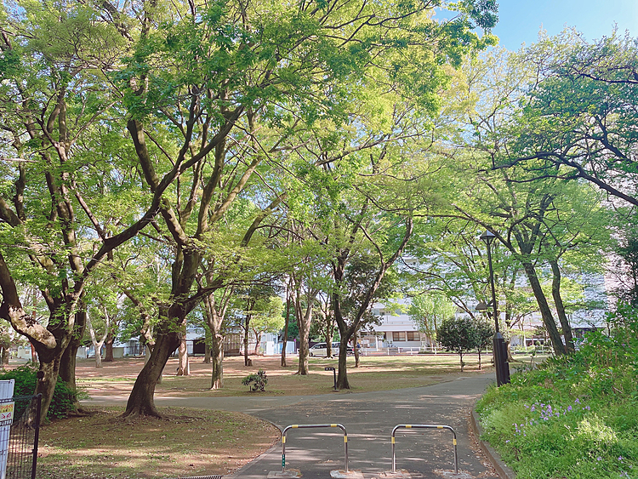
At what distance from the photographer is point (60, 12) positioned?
9484 millimetres

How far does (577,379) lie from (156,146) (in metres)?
12.5

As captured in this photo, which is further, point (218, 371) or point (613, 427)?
point (218, 371)

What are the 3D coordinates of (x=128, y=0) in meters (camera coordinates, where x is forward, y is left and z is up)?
(10.41, 4.58, 5.73)

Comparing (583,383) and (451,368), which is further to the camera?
(451,368)

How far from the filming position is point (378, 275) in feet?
68.2

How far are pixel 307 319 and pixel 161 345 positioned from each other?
1818cm

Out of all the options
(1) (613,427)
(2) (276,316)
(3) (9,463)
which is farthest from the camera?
(2) (276,316)

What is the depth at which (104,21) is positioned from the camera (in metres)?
9.85

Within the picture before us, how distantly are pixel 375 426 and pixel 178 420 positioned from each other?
17.9ft

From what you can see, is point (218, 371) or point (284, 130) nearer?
point (284, 130)

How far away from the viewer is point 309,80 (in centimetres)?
882

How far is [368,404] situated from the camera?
15.0 metres

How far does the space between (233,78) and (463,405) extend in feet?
41.0

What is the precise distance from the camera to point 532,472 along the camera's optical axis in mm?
5664

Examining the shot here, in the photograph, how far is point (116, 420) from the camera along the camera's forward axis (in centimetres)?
1180

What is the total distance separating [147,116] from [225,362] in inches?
1504

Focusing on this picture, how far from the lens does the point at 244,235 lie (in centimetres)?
1377

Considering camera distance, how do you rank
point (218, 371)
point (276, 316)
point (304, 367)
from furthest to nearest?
1. point (276, 316)
2. point (304, 367)
3. point (218, 371)

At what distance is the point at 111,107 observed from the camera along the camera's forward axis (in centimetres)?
1192

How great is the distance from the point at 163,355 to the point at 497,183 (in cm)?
1484

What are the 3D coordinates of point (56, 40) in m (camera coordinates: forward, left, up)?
(9.04, 5.46, 4.14)

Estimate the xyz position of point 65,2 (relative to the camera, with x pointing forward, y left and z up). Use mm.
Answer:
(10227, 5956, 5586)
